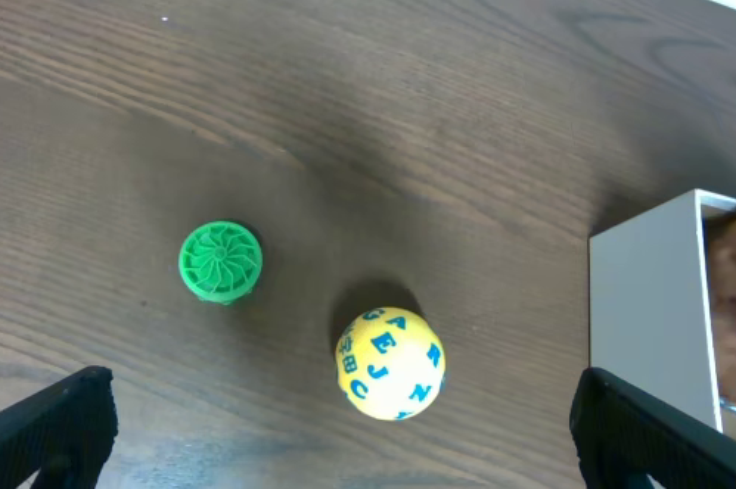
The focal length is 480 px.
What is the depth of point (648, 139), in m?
0.44
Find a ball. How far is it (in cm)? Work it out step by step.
Pixel: (390, 351)
Opposite edges: (390, 308), (390, 419)
Size in the image = 419 − 308 = 111 px
Actual size ≈ 6.2 cm
Distance from the camera = focal length × actual size / size in the image = 480 × 6.2 / 111 = 26.8 cm
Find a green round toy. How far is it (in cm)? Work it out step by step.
Pixel: (220, 254)
Opposite edges: (192, 291), (251, 232)
Size in the image = √((251 − 192)² + (291 − 232)²) = 83 px
Actual size ≈ 5.1 cm
Distance from the camera = focal length × actual size / size in the image = 480 × 5.1 / 83 = 29.5 cm
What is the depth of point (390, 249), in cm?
35.4
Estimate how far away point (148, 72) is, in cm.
36.9
